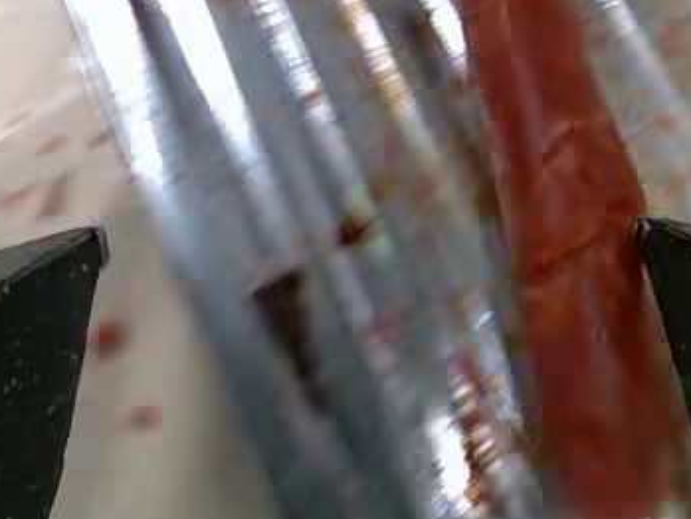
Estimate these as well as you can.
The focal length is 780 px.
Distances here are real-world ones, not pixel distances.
The spot at pixel (42, 450) and the spot at pixel (596, 258) sit about 71 mm from each other.
As for the spot at pixel (596, 258) and the spot at pixel (42, 450), the farther away is the spot at pixel (596, 258).
The spot at pixel (335, 482) is at a depth of 107 mm.
When the spot at pixel (14, 292) and the spot at pixel (563, 442) are compared by distance to the camera, the closer is the spot at pixel (14, 292).
Relative to the camera, the spot at pixel (492, 125) sits at a depth of 113 mm.
Along the camera's viewing axis, the spot at pixel (276, 16) is 122 mm out.
